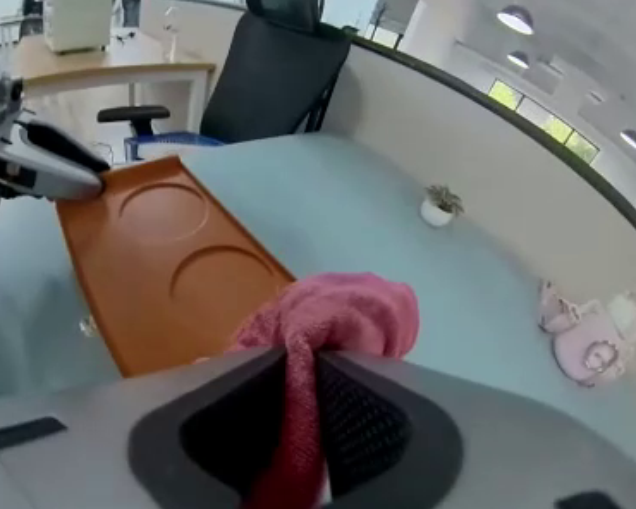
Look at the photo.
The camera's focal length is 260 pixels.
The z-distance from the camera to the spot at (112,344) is 14 centimetres.
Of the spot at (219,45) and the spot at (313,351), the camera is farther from the spot at (219,45).
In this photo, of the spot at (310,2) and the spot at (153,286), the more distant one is the spot at (310,2).
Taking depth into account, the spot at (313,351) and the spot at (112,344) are 14 centimetres apart.
